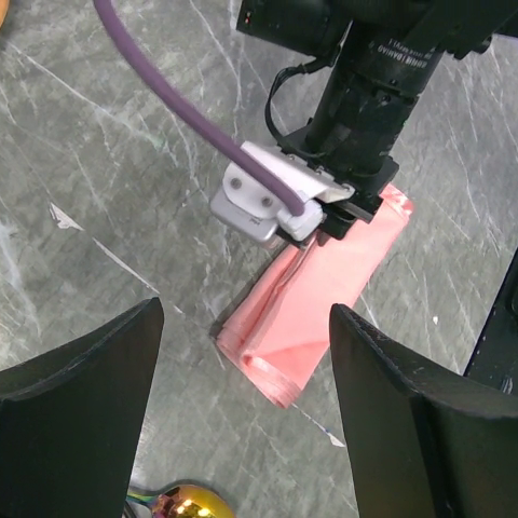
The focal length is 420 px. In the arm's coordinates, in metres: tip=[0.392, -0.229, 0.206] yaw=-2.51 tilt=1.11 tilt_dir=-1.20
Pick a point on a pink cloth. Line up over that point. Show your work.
Pink cloth: at (275, 337)
Spot straight below the gripper: (137, 321)
Error right in the picture ~ 0.103 m
Error up in the picture ~ -0.011 m
Picture right, in the arm's axes = (cos(yaw), sin(yaw)) = (cos(-2.51), sin(-2.51)) = (-0.807, -0.590)
Picture up, in the arm's axes = (-sin(yaw), cos(yaw)) = (0.590, -0.807)
Move = error right * picture right + error up * picture up = 0.103 * (-0.807, -0.590) + (-0.011) * (0.590, -0.807) = (-0.090, -0.052) m
Target = tip + move = (0.392, -0.229) + (-0.090, -0.052) = (0.302, -0.281) m
Distance to move = sqrt((-0.090)**2 + (-0.052)**2) = 0.104 m
Lined up before the move (within 0.02 m)? 0.104 >= 0.02, so no
